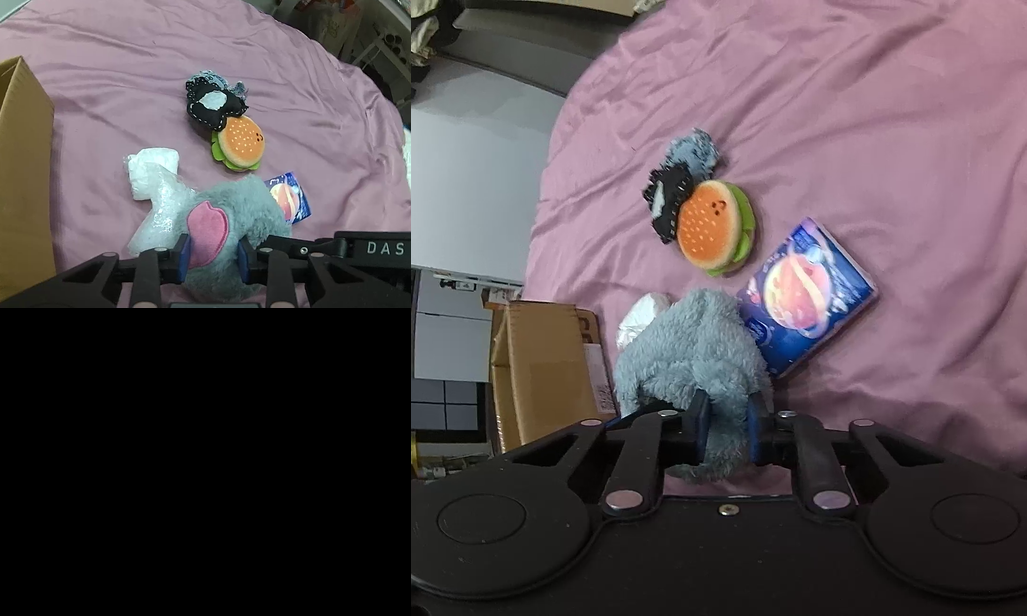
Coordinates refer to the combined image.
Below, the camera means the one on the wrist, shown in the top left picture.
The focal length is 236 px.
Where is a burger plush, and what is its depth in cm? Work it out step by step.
Position in the image: (242, 147)
Edge pixels: (238, 117), (238, 171)
Apparent size = 171 - 117 = 54 px
True size ≈ 5.3 cm
Distance = focal length · true size / apparent size = 236 · 5.3 / 54 = 23.2 cm
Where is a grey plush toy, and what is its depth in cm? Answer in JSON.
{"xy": [242, 207], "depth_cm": 14.2}
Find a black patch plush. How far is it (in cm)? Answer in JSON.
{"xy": [213, 106], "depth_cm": 21.9}
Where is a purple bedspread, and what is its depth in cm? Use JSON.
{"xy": [122, 68], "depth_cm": 24.9}
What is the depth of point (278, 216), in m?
0.156
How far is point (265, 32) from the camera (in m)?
0.354
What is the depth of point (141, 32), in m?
0.284
